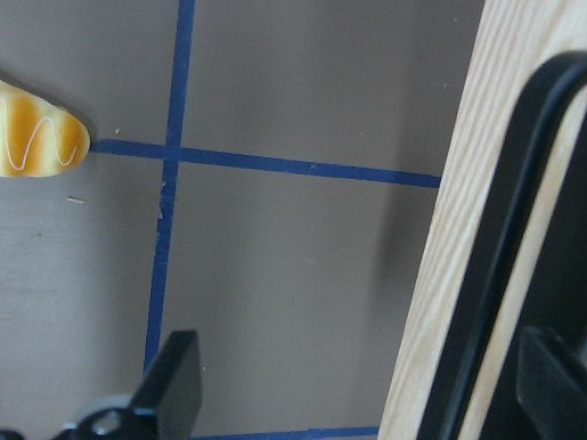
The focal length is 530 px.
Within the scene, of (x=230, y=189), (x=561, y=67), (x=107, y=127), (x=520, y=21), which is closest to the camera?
(x=561, y=67)

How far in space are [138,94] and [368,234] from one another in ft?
0.62

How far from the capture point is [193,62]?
33.4cm

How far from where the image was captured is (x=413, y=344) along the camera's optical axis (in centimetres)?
24.1

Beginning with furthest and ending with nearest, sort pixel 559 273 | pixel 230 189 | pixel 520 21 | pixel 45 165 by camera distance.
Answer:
pixel 230 189 → pixel 45 165 → pixel 520 21 → pixel 559 273

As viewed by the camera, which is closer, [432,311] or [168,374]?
[168,374]

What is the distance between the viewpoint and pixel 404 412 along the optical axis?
24.2cm

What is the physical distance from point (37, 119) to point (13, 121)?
0.01 m

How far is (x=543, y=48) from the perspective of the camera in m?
0.18

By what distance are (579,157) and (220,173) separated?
0.26m

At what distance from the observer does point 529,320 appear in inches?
5.96

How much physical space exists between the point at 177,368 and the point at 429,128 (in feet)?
1.01

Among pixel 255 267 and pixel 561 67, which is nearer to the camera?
pixel 561 67

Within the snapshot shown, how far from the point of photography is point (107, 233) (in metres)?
0.36

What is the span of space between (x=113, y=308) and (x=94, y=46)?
17.5cm

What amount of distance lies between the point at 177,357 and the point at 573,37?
0.500ft

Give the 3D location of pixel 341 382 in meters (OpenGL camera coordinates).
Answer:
(0.040, -0.136, -0.446)

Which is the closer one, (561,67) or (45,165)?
(561,67)

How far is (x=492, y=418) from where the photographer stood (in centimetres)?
16.1

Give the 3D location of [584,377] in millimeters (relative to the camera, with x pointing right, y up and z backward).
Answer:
(63, -34, -113)

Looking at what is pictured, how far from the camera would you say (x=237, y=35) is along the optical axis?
1.098 ft

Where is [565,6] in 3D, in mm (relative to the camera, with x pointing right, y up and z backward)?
(89, 70, -169)

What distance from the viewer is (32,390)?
15.17 inches
